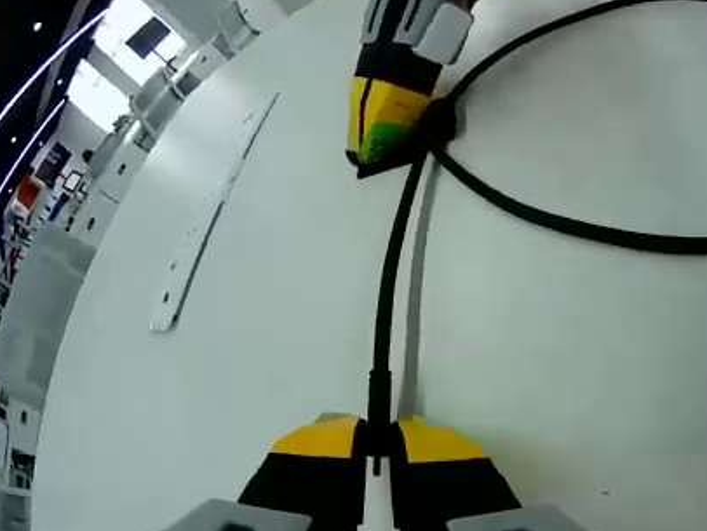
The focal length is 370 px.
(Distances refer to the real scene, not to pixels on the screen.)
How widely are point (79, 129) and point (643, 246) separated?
7.61 meters

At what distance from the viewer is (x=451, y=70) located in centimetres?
20.8

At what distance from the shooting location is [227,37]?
8.363 feet

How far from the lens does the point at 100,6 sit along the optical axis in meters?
3.72

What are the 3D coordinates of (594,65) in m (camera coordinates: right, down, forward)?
(0.124, -0.102, 0.139)

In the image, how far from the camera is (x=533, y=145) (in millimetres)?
143

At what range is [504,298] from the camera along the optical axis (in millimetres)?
123

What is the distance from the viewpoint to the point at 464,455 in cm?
7.8

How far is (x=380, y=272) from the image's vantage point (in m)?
0.16

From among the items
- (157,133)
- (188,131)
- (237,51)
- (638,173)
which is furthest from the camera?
(237,51)

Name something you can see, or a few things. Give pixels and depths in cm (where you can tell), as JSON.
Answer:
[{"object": "white desk", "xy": [624, 390], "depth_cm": 8.3}, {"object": "black charging cable", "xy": [387, 284]}]

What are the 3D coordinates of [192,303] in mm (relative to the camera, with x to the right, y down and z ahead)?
(-123, 30, 261)

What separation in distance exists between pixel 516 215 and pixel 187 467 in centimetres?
22.2

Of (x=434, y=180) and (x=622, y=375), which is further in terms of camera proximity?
(x=434, y=180)

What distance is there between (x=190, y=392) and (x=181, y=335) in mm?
55

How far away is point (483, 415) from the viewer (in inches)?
4.24

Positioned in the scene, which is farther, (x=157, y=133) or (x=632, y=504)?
(x=157, y=133)

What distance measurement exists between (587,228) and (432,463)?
94mm
